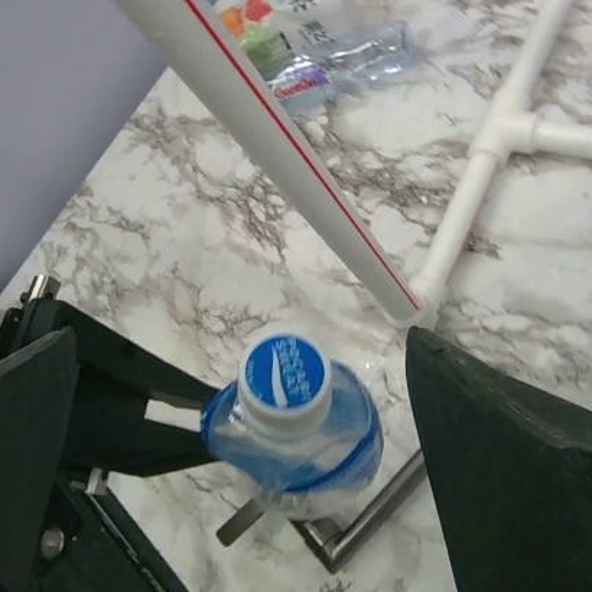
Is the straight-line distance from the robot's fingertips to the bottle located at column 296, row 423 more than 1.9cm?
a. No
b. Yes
b. Yes
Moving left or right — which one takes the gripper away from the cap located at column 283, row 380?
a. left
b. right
a. left
